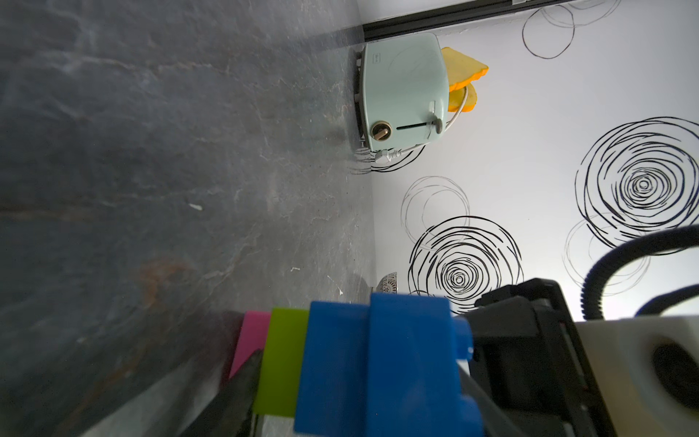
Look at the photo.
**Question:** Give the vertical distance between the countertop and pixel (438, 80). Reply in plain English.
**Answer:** It's 147 mm up.

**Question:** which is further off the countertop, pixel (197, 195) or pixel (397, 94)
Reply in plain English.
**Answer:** It's pixel (397, 94).

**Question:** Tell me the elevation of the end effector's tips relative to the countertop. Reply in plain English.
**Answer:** The drop is 51 mm.

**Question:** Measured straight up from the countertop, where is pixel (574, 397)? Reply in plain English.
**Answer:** It's 153 mm up.

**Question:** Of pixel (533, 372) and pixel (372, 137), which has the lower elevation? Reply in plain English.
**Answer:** It's pixel (372, 137).

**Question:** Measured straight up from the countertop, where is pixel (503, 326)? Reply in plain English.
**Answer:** It's 127 mm up.

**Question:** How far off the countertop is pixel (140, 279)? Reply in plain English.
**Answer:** Its height is 0 mm.

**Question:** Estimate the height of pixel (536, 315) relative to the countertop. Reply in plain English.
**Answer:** Its height is 147 mm.

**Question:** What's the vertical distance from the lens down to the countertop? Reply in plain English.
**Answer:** It's 73 mm up.

